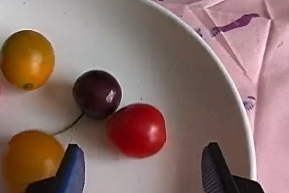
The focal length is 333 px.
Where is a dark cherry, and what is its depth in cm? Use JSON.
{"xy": [97, 93], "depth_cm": 18.3}
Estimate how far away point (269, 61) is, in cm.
22.5
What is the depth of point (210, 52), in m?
0.19
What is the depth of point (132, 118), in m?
0.17
